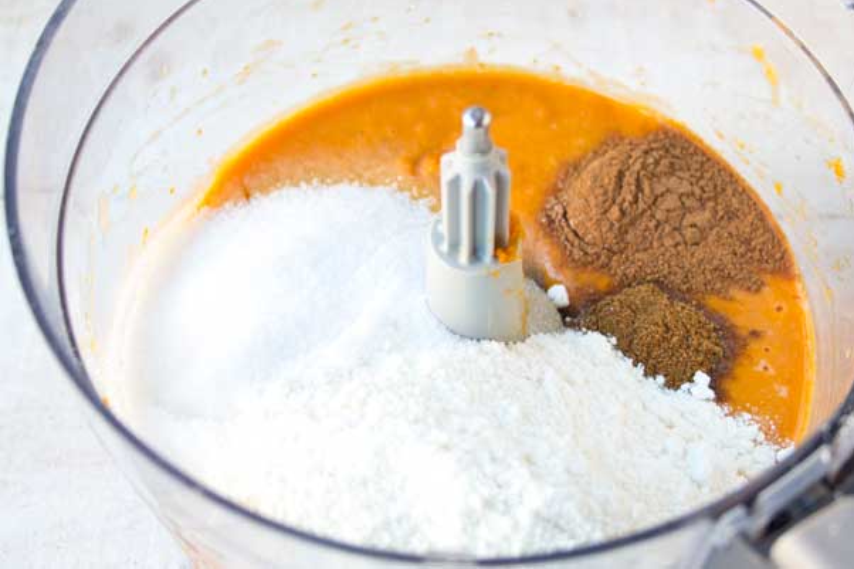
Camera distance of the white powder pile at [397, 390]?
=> 367 millimeters
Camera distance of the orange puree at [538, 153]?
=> 434 millimeters
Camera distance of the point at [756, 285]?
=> 418 millimeters
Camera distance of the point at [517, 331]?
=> 396 millimeters
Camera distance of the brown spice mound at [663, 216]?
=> 418 millimeters
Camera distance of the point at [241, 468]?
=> 361 millimeters
